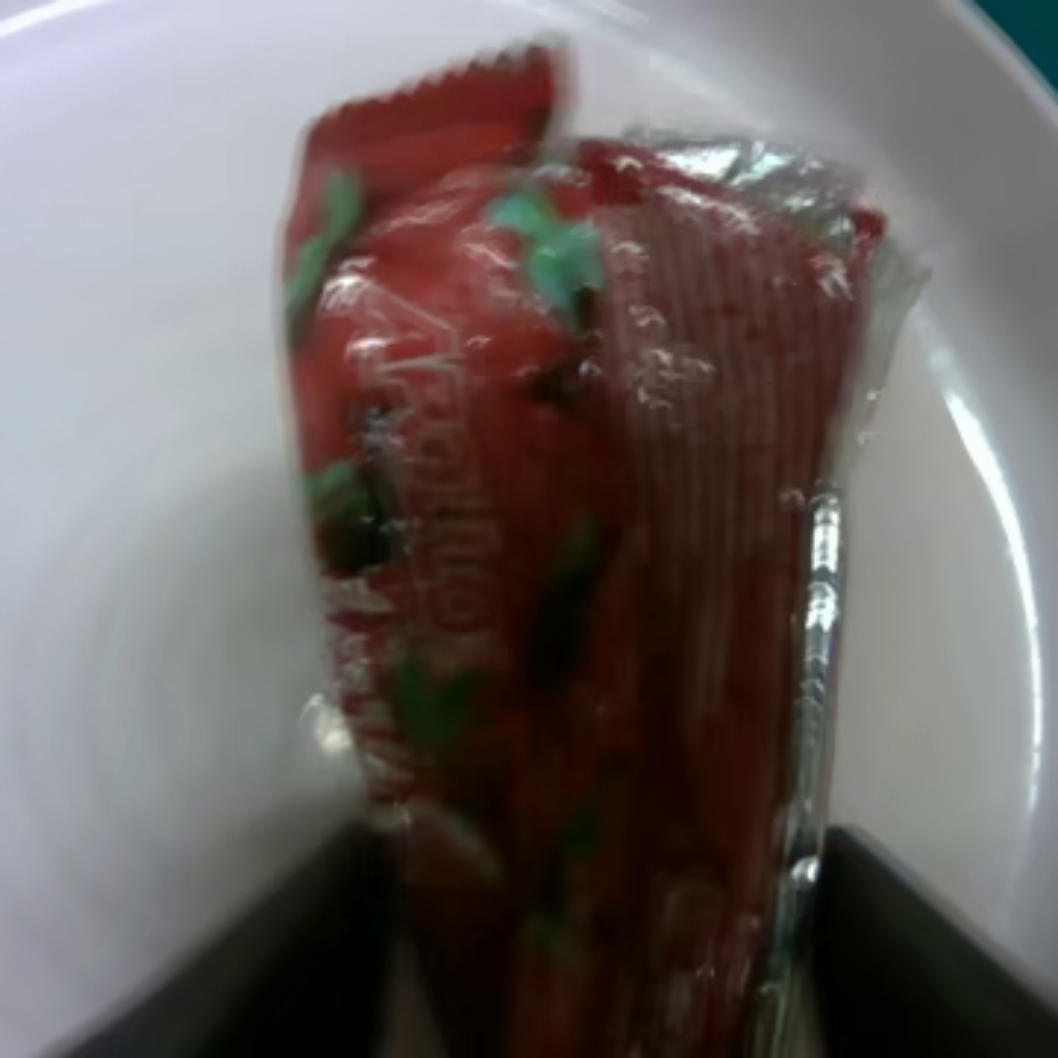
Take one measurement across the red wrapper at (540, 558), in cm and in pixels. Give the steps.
True size ≈ 4.4 cm
Edges: (314, 521), (801, 602)
Apparent size = sqrt((801 - 314)^2 + (602 - 521)^2) = 494 px
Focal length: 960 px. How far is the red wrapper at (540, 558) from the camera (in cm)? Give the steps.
Depth = focal length * true size / apparent size = 960 * 4.4 / 494 = 8.6 cm
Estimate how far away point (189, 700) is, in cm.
9.8
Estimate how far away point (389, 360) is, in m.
0.080
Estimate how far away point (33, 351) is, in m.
0.098
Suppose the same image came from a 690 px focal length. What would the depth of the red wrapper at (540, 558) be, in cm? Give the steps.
Depth = focal length * true size / apparent size = 690 * 4.4 / 494 = 6.1 cm
